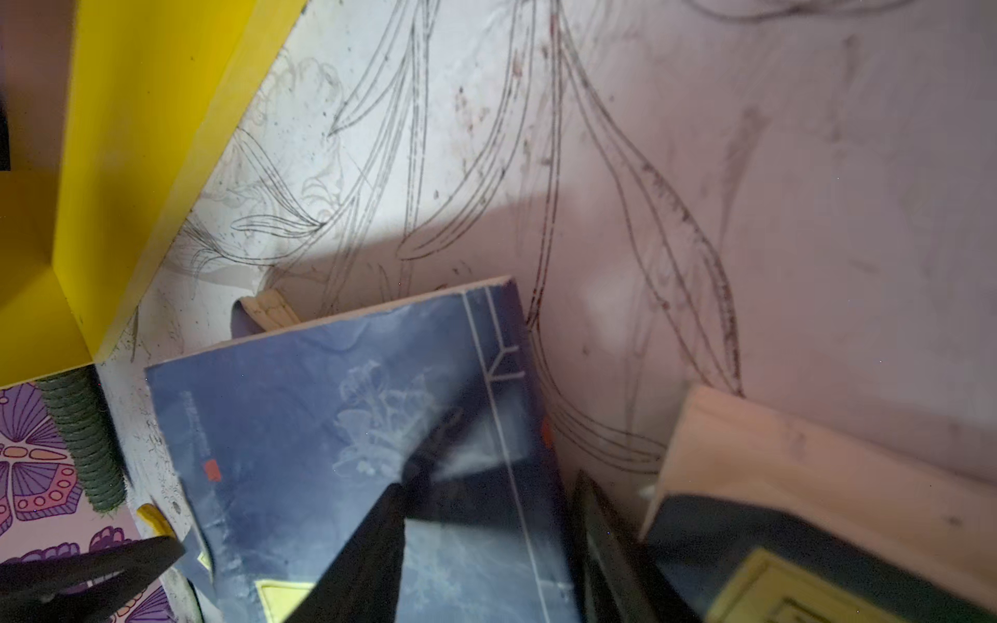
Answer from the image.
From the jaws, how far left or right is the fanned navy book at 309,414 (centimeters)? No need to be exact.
5 centimeters left

